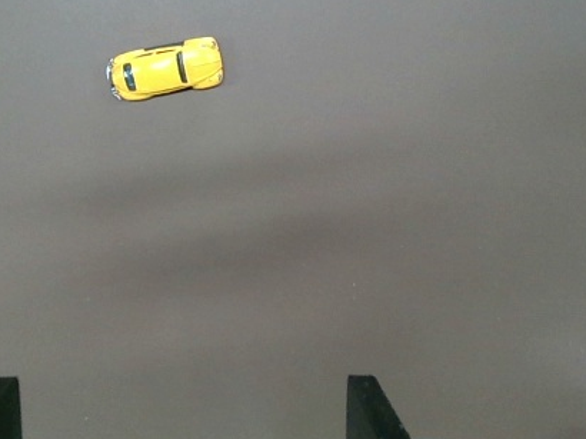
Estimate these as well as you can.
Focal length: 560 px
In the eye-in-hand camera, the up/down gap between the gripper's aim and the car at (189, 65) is 13.3 centimetres up.
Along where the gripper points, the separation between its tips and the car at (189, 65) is 36.6 centimetres.
